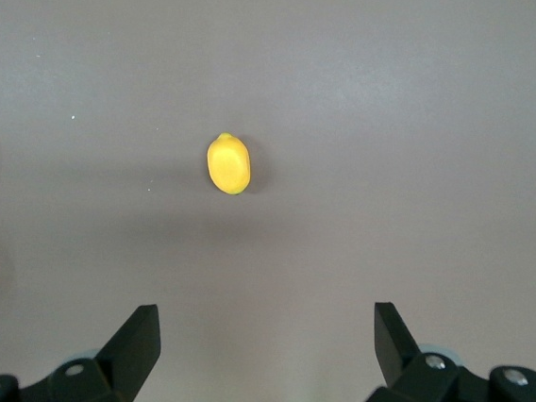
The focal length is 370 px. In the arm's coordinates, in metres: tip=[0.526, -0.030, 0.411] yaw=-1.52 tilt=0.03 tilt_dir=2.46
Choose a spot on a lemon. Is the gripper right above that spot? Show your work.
Lemon: pixel (228, 163)
Where the gripper would land: (287, 178)
Error right in the picture ≈ -0.081 m
Error up in the picture ≈ 0.030 m
Picture right, in the arm's axes = (cos(yaw), sin(yaw)) = (cos(-1.52), sin(-1.52)) = (0.051, -0.999)
Picture up, in the arm's axes = (-sin(yaw), cos(yaw)) = (0.999, 0.051)
Move = error right × picture right + error up × picture up = -0.081 × (0.051, -0.999) + 0.030 × (0.999, 0.051) = (0.026, 0.082) m
Goal = tip + move = (0.526, -0.030) + (0.026, 0.082) = (0.552, 0.052) m
Distance to move = √(0.026² + 0.082²) = 0.086 m
Lined up (within 0.02 m)? 0.086 ≥ 0.02, so no
